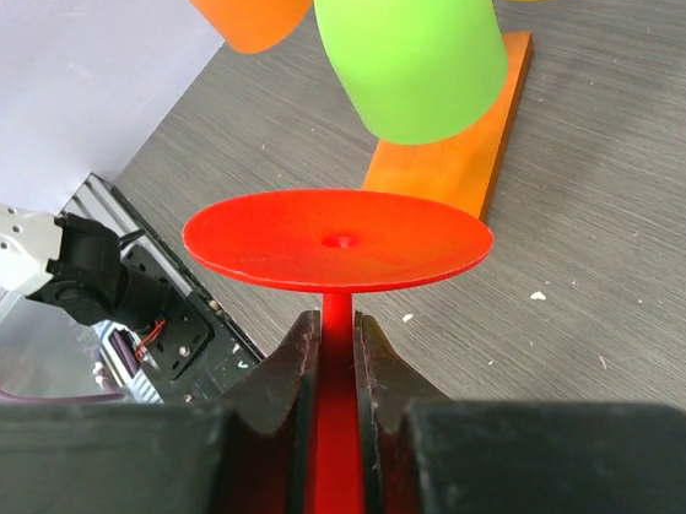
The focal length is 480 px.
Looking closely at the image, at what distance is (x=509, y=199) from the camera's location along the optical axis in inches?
16.17

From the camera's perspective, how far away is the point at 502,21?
489mm

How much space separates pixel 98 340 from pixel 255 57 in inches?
16.76

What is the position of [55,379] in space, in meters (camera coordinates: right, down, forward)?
(-0.362, 0.155, 0.600)

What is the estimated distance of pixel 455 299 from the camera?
1.308 feet

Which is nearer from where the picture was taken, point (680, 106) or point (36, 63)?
point (680, 106)

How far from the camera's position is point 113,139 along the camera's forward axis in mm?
743

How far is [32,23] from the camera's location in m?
0.611

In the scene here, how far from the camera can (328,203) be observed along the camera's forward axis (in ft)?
0.475

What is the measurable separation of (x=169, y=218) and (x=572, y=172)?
18.45 inches

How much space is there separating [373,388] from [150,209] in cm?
62.7

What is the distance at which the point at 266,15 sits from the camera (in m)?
0.342

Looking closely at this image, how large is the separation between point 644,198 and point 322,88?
367mm

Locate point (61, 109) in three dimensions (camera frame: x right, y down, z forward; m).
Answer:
(-0.397, -0.208, 0.680)

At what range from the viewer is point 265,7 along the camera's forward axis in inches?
13.25

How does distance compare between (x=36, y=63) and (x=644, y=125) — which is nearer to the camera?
(x=644, y=125)

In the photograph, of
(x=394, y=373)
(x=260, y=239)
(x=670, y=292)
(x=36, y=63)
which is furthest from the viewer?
(x=36, y=63)

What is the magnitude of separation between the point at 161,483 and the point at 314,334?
0.299 ft

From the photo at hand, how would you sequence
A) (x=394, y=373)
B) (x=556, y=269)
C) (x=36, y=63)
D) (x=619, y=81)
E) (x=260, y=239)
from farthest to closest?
(x=36, y=63) → (x=619, y=81) → (x=556, y=269) → (x=260, y=239) → (x=394, y=373)

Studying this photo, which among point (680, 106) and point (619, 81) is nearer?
point (680, 106)

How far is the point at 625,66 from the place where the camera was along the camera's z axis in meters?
0.408

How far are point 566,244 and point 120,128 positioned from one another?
2.165ft

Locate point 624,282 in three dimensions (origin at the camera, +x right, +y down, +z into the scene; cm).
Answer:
(20.3, 1.9, 34.4)
